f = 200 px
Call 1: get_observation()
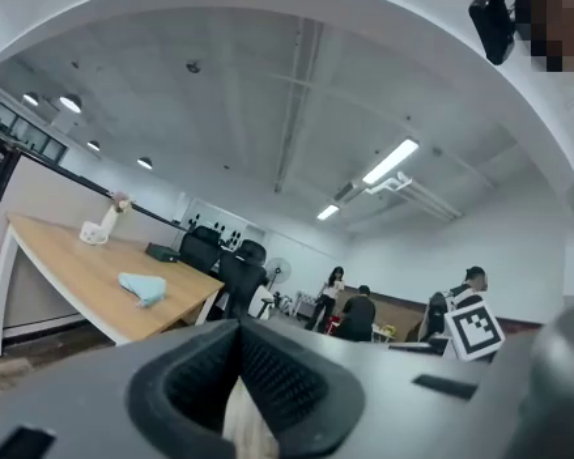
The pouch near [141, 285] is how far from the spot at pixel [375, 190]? 11.0 ft.
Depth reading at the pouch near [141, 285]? 1.7 ft.
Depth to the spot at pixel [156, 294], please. 1.8 ft.
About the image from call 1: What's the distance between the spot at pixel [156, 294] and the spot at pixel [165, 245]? 4.9 ft.
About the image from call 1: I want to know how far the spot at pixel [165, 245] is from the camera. 5.9 ft.
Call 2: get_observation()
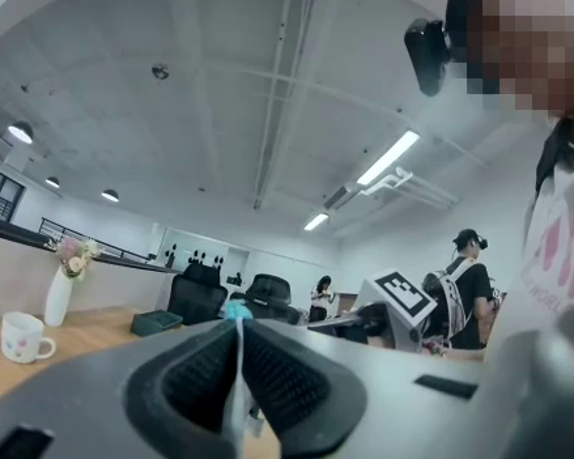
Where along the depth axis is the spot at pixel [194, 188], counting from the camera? 16.5 ft.
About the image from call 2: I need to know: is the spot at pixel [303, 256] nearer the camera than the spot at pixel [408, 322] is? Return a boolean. False
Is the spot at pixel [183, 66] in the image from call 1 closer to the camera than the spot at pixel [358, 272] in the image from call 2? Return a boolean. True
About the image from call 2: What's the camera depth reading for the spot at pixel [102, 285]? 2.1 ft.
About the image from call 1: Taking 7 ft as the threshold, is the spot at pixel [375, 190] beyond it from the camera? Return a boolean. True
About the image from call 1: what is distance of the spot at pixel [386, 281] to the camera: 13.2 ft.
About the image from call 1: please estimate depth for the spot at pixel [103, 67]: 7.4 ft.
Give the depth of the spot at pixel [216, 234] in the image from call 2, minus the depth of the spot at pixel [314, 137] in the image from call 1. 4.3 ft.
